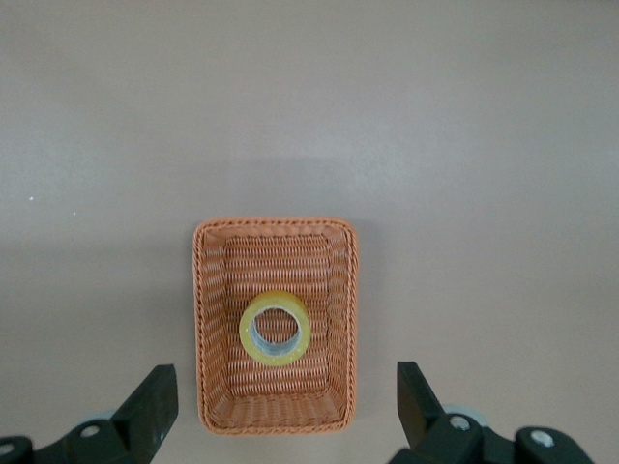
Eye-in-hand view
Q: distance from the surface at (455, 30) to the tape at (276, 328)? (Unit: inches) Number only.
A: 22.2
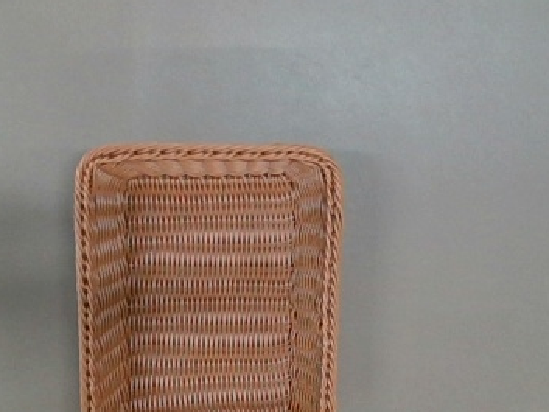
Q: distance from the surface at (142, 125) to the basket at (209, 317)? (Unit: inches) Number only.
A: 8.2
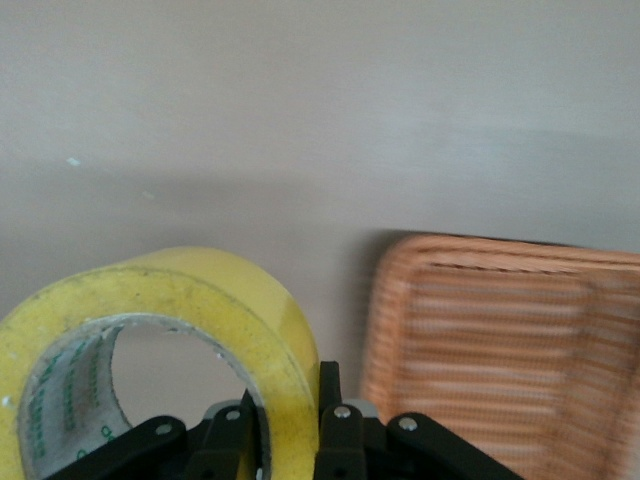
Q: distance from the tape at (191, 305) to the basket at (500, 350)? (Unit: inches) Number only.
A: 13.7
